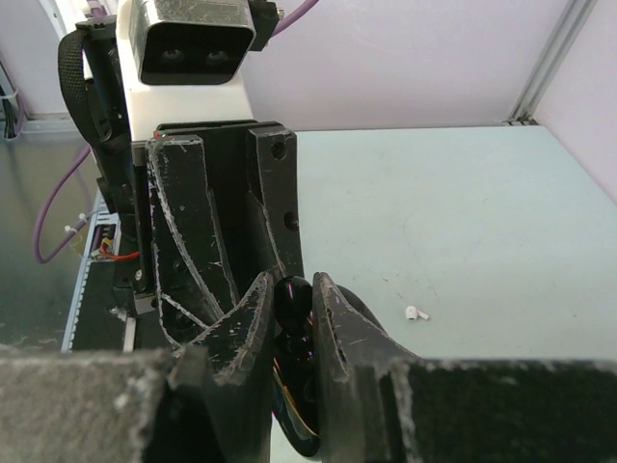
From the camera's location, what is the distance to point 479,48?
0.81m

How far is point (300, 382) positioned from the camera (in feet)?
0.47

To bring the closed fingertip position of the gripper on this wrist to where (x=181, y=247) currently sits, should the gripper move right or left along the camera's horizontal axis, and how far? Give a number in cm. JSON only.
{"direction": "left", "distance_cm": 4.6}

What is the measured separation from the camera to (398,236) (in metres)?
0.64

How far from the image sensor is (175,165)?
0.540 feet

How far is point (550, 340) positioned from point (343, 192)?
1.183 feet

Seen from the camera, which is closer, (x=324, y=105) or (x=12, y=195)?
(x=12, y=195)

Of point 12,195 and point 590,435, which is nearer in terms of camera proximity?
point 590,435

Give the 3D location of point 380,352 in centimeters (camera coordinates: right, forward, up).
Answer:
(1.3, 7.9, -2.3)

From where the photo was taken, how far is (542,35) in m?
0.82

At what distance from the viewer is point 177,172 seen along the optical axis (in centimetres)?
16.5

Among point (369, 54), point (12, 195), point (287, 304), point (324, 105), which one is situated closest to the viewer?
point (287, 304)

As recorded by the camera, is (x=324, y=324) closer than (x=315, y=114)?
Yes

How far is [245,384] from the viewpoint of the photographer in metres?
0.07

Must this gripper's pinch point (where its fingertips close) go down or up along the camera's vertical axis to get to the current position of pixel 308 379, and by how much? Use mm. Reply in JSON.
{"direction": "down", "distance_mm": 33}

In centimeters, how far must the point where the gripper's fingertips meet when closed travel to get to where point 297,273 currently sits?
3.7

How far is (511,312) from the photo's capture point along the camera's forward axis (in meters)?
0.56

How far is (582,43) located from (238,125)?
861 mm

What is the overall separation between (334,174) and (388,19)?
0.977ft

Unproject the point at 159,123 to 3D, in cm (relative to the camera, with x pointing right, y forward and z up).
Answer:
(-6.6, 18.2, 4.8)

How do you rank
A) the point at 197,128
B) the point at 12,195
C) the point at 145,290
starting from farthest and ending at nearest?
the point at 12,195 > the point at 145,290 > the point at 197,128

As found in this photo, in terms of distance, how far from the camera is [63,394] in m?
0.03

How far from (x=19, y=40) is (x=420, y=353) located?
77.5 cm

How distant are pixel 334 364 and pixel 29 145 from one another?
2.662ft

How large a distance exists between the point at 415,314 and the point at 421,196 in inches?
9.34

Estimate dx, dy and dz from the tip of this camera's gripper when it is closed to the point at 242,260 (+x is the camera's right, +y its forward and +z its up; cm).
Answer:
(-2.8, 5.7, 0.3)

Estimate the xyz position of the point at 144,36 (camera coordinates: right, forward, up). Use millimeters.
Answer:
(-59, 146, 70)
